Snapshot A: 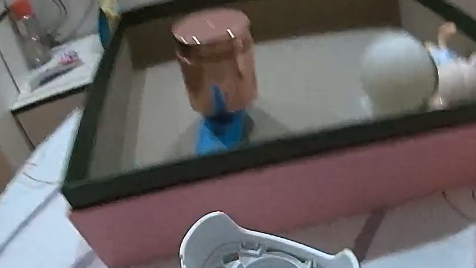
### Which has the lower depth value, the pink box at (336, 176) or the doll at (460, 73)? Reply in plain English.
The pink box is nearer.

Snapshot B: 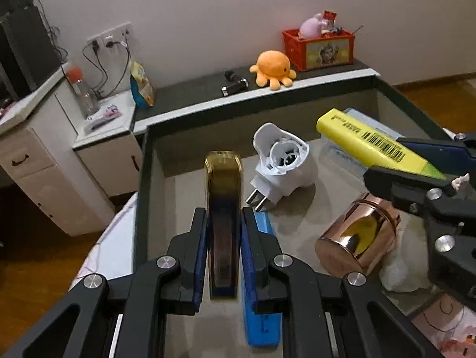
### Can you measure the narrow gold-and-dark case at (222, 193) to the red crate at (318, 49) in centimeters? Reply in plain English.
Around 112.2cm, point to point.

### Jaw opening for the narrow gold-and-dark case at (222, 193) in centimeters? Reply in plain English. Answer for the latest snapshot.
Best guess: 1.4cm.

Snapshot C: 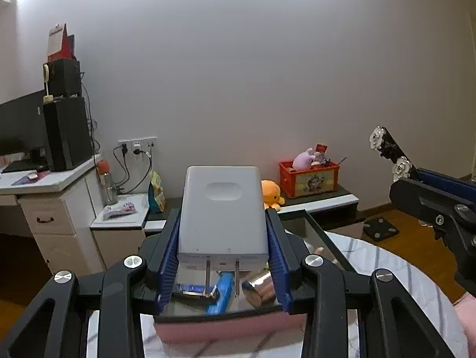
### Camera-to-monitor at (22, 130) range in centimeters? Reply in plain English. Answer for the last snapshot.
114.6cm.

